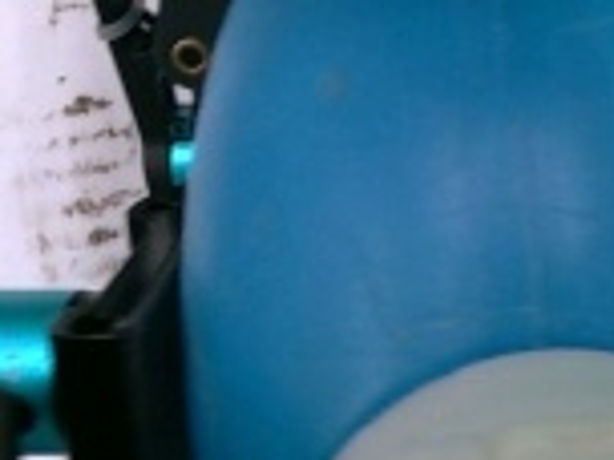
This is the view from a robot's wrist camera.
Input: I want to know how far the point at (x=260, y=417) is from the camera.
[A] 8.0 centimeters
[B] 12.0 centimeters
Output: [A]
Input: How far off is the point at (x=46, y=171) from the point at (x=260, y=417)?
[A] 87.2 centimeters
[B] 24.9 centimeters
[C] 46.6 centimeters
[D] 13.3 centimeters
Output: [B]
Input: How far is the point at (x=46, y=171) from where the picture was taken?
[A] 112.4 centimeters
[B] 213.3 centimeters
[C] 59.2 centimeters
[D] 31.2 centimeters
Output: [D]
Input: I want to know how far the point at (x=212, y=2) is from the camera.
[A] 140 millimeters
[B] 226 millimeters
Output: [A]
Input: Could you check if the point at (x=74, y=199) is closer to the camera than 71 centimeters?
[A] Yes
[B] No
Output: [A]
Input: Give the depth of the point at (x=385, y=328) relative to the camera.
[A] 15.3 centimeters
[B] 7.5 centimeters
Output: [B]
